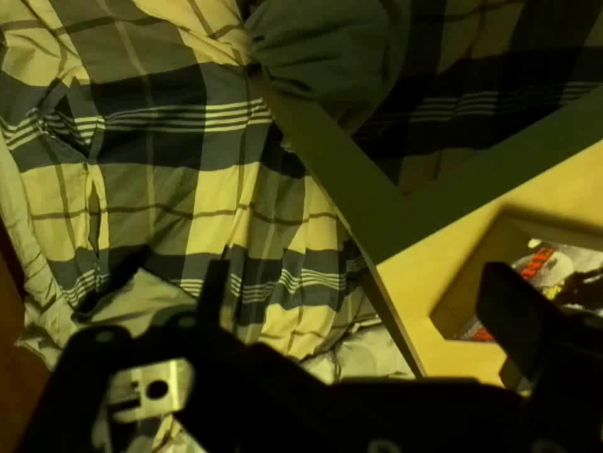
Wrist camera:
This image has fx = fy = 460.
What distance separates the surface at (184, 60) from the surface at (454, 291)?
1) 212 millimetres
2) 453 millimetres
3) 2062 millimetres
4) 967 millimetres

2

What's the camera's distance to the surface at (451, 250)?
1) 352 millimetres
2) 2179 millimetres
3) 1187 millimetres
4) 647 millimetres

1

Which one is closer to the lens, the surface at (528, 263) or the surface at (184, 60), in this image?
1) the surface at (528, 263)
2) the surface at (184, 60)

1

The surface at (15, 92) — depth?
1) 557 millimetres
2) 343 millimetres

1

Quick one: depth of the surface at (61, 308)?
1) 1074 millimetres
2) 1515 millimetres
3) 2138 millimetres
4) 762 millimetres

4

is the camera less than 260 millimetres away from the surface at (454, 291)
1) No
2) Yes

1

